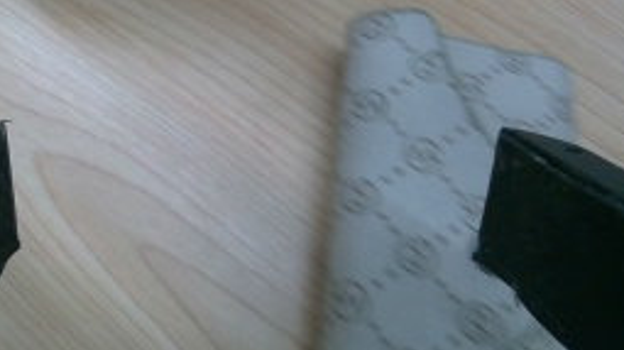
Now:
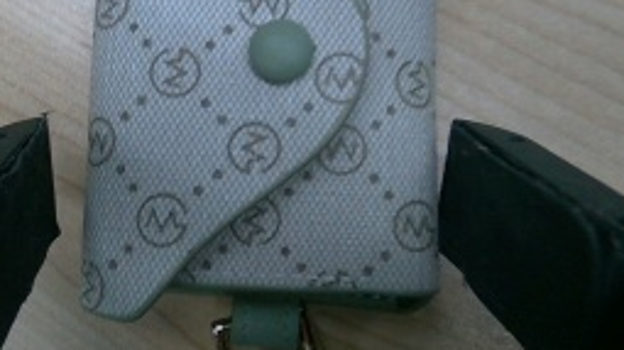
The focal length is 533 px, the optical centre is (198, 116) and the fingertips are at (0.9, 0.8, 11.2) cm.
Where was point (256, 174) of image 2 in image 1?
[484, 346]
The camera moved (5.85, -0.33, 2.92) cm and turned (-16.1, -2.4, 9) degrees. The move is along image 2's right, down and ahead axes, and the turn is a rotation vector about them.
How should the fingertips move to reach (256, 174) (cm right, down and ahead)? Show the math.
In image 1: (484, 346)
Lens distortion: small
Without the rotation = (484, 346) rotated by (16.1, 2.4, -9) degrees = (514, 142)
Shift in x = 514 - 256 = 258 px
Pixels from centre = 514 - 198 = 316 px
Depth = (focal length * move right - pixels from centre * move ahead) / shift = (533 * 5.85 - 316 * 2.92) / 258 = (3118.05 - 922.72) / 258 = 2195.33 / 258 = 8.5 cm
Right of the camera = (x - centre x) * depth / focal length = (256 - 198) * 8.5 / 533 = 0.9 cm
Down from the camera = (y - centre y) * depth / focal length = (174 - 116) * 8.5 / 533 = 0.9 cm
Offset = (right, down, depth) - fingertips = (0.9, 0.9, 8.5) - (0.9, 0.8, 11.2) = (0.0, 0.1, -2.7) cm
Between the fingers? maybe
